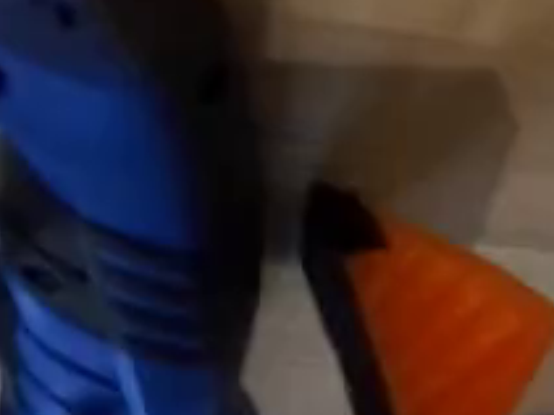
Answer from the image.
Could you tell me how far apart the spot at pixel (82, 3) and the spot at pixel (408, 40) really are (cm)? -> 6.2
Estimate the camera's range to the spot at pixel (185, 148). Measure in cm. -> 17.7
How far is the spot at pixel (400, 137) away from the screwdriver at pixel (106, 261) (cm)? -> 6.6
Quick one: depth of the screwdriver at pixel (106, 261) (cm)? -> 18.0
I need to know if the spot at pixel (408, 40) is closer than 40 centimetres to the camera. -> yep
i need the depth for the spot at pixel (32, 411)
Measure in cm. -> 20.4
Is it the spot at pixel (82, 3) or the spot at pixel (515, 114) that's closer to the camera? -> spot at pixel (82, 3)
